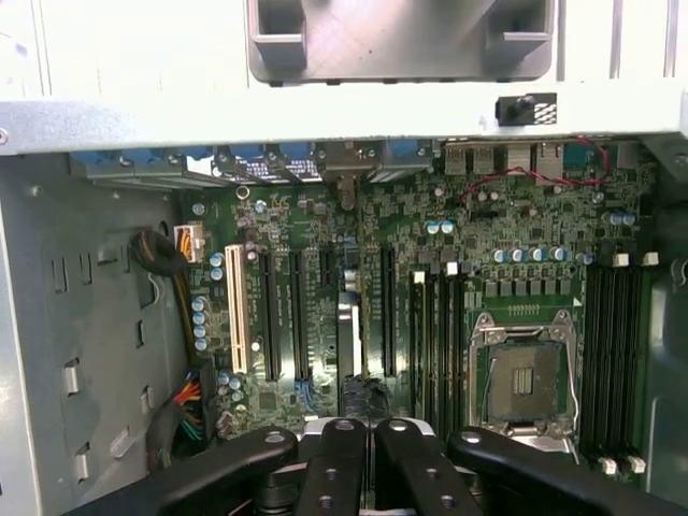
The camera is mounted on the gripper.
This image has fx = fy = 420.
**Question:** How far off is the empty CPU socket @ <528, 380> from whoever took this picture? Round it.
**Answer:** The camera is 30 centimetres from the empty CPU socket @ <528, 380>.

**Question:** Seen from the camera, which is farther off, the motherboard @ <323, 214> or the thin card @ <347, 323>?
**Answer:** The motherboard is deeper.

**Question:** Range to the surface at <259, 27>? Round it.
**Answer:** That's 25 centimetres.

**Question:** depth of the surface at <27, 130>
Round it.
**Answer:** 13 centimetres or so.

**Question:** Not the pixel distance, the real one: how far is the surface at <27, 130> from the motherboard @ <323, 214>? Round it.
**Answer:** They're about 18 centimetres apart.

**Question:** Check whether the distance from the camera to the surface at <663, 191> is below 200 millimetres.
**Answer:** no

